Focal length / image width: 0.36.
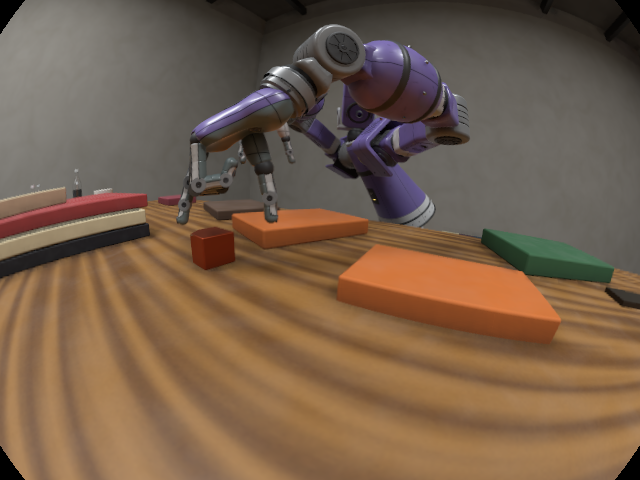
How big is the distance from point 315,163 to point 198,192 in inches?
121.64

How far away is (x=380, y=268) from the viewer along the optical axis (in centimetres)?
20.6

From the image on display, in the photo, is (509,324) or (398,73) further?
(398,73)

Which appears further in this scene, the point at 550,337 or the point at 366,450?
the point at 550,337

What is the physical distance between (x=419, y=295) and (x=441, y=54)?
329.8 centimetres

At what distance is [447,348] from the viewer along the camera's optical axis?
12.7 cm

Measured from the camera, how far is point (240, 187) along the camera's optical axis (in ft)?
11.79

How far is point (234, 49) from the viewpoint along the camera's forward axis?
263.5 cm

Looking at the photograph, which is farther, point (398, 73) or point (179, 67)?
point (179, 67)

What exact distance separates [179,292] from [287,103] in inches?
8.08

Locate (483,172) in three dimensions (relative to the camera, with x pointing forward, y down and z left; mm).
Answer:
(2098, -779, -1887)

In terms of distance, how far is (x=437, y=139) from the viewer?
1.224 ft

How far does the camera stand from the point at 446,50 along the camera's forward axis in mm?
1872

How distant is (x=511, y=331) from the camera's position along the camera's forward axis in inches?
4.85

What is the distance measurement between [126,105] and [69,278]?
2873 mm

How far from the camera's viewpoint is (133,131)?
71.54 inches

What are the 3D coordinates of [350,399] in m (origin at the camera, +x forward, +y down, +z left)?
(0.094, 0.079, -0.015)

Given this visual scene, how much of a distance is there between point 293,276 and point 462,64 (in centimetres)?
325.2

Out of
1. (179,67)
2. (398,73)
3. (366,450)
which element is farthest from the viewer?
(179,67)

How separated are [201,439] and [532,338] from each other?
0.23 m

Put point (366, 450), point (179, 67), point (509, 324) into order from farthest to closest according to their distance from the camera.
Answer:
point (179, 67), point (509, 324), point (366, 450)

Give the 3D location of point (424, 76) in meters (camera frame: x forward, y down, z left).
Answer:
(0.211, -0.201, -0.129)

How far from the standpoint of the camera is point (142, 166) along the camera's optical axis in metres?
2.05
